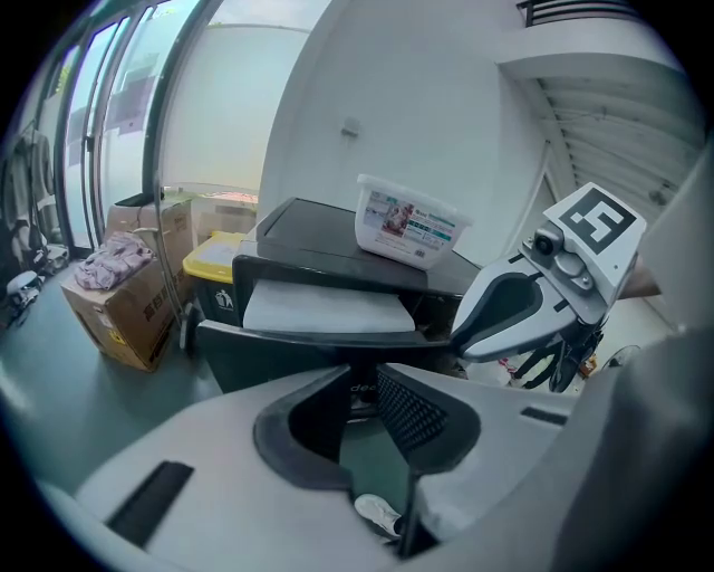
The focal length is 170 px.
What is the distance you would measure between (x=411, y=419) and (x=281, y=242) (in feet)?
0.66

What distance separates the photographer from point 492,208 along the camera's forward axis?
1183 millimetres

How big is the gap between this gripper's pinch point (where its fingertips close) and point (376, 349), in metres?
0.01

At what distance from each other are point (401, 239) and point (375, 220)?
0.04 metres

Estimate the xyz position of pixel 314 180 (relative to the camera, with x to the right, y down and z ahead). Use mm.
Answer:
(-231, -527, 772)

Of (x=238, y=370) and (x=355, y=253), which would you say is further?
(x=355, y=253)

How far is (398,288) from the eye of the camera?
18.6 cm

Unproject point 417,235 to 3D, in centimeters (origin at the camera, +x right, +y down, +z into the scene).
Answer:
(7.8, -6.3, 21.1)

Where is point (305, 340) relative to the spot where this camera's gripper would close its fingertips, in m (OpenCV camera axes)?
(-0.045, -0.014, 0.000)

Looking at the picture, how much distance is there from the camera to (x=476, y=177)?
98.2 centimetres

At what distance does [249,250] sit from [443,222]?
228 mm

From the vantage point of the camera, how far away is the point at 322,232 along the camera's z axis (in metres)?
0.26

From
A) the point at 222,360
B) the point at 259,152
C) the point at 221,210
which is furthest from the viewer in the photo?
the point at 221,210

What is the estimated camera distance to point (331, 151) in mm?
716

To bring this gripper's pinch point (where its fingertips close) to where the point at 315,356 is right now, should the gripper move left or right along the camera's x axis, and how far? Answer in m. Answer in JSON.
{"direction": "left", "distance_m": 0.039}

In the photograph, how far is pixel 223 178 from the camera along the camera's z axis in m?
0.85

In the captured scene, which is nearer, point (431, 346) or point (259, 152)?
point (431, 346)

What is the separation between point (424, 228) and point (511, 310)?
0.14 m

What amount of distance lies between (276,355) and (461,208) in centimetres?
143.3

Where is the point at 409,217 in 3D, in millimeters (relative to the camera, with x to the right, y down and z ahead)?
(65, -84, 203)

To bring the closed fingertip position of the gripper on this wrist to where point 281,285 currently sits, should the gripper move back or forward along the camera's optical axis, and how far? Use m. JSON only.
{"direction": "forward", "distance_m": 0.053}

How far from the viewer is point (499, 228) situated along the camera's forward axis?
1.34 meters

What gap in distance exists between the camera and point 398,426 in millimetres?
83

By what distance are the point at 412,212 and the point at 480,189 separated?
1.38 m

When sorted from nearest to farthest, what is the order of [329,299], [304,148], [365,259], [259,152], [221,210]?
[329,299], [365,259], [304,148], [259,152], [221,210]

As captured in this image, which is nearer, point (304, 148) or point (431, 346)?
point (431, 346)

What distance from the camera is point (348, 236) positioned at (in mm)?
281
